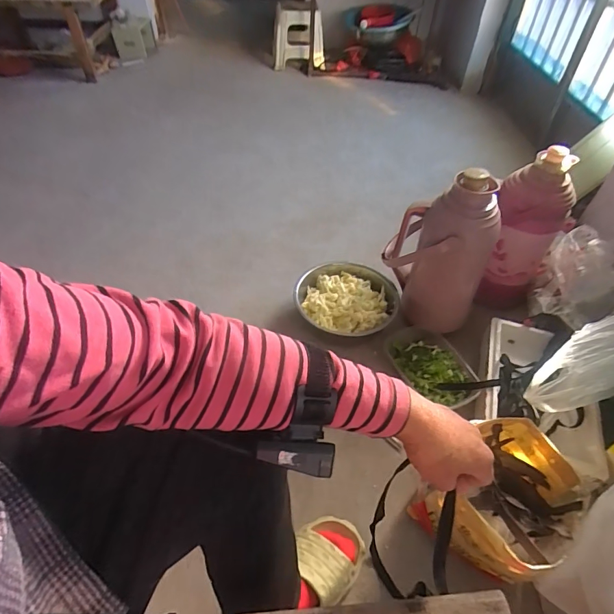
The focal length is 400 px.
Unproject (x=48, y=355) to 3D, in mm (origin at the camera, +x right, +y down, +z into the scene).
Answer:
(-143, 27, 223)

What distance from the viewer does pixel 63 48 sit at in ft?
6.367

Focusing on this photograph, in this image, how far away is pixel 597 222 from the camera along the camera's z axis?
3.433ft

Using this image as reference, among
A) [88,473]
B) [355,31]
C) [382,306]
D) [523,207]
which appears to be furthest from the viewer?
[355,31]

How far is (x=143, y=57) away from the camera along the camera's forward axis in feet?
6.869

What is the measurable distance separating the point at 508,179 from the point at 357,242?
0.436 meters

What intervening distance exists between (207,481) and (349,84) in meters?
2.120

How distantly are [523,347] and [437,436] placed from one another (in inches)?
26.22

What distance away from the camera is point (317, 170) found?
4.404 feet

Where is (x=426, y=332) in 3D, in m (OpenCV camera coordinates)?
(0.280, 0.058, 0.945)

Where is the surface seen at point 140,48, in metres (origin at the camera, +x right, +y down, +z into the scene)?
(-0.850, -1.320, 2.067)

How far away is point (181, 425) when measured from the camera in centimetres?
33.6

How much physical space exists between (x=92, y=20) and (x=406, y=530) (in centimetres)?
262.9

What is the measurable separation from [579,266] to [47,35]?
2.570 meters

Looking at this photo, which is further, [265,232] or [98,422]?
[265,232]

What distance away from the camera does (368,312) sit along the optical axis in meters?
0.919

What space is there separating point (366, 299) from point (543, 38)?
1.386m

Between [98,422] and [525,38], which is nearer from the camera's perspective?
[98,422]

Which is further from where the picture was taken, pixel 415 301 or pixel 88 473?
pixel 415 301

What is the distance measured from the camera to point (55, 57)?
1.968 metres

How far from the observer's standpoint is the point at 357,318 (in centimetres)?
90.6

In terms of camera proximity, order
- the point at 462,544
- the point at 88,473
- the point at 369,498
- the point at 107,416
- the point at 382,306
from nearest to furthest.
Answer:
the point at 107,416 → the point at 88,473 → the point at 462,544 → the point at 369,498 → the point at 382,306

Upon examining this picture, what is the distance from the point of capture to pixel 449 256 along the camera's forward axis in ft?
2.532
